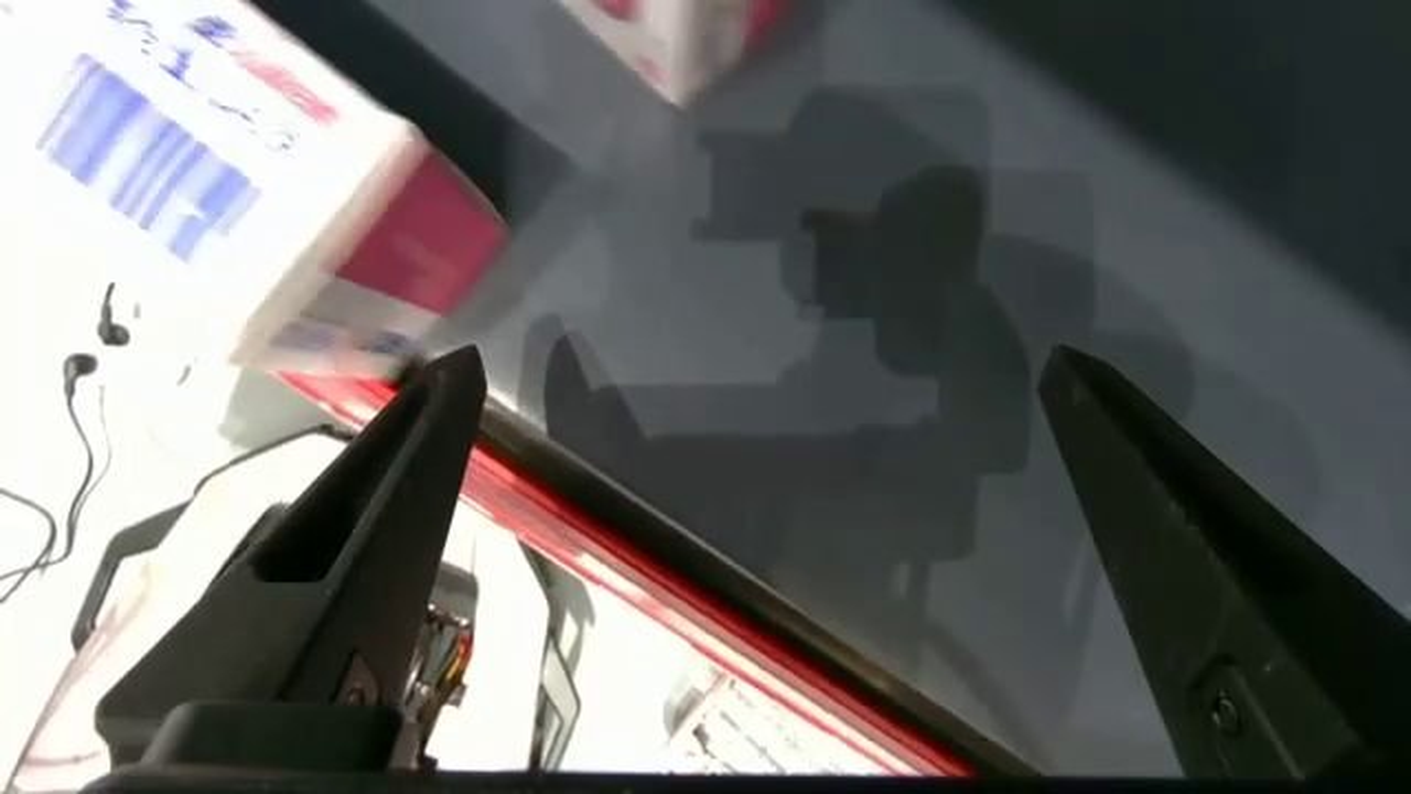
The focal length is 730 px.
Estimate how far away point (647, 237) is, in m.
0.16
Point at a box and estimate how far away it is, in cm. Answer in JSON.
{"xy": [677, 40], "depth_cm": 13.8}
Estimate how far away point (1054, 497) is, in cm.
16.2
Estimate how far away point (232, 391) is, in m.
1.06
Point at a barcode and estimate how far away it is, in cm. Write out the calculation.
Location: (124, 151)
Edge pixels: (63, 101), (229, 229)
Apparent size = √((229 - 63)² + (229 - 101)²) = 210 px
Actual size ≈ 2.6 cm
Depth = focal length · actual size / apparent size = 730 · 2.6 / 210 = 9.0 cm
